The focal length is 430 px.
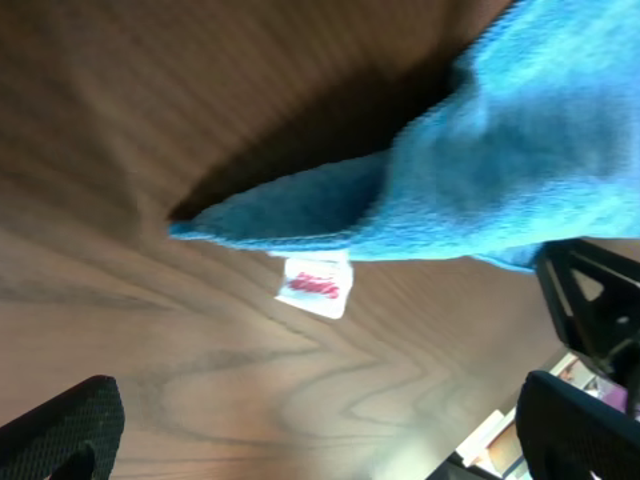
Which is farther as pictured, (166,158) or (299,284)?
(299,284)

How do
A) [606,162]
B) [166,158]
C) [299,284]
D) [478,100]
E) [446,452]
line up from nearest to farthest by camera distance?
1. [166,158]
2. [299,284]
3. [478,100]
4. [606,162]
5. [446,452]

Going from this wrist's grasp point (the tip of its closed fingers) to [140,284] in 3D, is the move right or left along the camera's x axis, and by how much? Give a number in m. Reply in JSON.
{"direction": "left", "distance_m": 0.053}

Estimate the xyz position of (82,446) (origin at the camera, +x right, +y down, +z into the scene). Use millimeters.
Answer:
(-46, 40, 82)

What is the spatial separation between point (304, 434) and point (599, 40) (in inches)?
11.26

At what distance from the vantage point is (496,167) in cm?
15.6

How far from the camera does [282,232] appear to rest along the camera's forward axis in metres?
0.114

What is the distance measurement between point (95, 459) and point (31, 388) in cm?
6.4

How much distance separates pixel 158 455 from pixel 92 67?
0.598 ft

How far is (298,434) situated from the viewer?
0.975 ft

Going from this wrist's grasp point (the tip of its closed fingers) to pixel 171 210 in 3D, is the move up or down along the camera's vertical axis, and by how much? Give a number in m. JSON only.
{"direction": "up", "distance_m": 0.042}

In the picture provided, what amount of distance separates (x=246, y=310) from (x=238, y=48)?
102mm

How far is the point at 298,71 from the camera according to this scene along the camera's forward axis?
120 mm

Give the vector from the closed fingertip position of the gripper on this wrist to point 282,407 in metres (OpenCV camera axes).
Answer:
(-0.019, 0.064, 0.158)

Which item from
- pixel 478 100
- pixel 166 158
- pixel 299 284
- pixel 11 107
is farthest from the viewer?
pixel 478 100

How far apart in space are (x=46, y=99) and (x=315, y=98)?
0.231 ft

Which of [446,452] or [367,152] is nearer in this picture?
[367,152]

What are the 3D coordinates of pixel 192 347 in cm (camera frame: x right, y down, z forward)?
(-5.0, 4.2, 16.8)

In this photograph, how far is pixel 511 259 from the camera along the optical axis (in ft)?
0.985

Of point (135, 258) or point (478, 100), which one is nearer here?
point (135, 258)

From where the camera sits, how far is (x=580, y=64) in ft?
0.647

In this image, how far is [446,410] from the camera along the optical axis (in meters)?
0.566

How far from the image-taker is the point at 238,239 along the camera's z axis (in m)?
0.114

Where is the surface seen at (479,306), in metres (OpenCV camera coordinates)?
(0.134, 0.055, 0.366)

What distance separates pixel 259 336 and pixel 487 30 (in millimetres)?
150

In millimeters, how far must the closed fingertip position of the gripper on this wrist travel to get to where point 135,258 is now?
66

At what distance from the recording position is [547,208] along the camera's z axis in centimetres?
15.8
